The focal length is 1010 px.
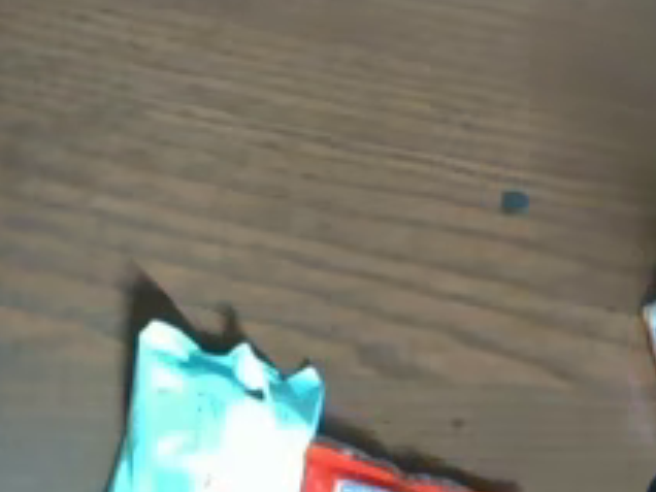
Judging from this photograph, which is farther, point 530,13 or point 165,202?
point 530,13

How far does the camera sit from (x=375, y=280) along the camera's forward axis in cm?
42.0

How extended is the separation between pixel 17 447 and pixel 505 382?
0.208 m

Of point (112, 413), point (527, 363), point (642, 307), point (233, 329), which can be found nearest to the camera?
point (112, 413)

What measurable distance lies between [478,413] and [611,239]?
0.104m

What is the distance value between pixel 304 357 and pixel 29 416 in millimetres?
111

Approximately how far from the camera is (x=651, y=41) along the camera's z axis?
49.9 cm

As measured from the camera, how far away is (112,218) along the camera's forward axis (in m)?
0.368

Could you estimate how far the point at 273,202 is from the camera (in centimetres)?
40.0

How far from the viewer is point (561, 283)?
0.464 metres

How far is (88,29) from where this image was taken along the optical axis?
0.368 m

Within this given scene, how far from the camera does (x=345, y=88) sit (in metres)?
0.419

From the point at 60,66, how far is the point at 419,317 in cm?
17.8

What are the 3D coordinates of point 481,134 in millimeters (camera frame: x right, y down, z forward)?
(63, -49, 449)

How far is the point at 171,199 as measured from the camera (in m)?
0.380

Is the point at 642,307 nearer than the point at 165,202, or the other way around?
the point at 165,202

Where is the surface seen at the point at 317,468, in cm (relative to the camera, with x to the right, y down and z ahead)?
(-0.6, 8.1, 37.9)

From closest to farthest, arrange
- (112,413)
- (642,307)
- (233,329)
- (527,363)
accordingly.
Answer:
(112,413)
(233,329)
(527,363)
(642,307)

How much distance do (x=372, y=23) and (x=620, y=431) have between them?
0.685 ft

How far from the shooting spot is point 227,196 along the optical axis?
0.391m

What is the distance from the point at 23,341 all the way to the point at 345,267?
5.25 inches

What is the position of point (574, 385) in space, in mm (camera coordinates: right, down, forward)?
(102, 59, 464)

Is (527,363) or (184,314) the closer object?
(184,314)
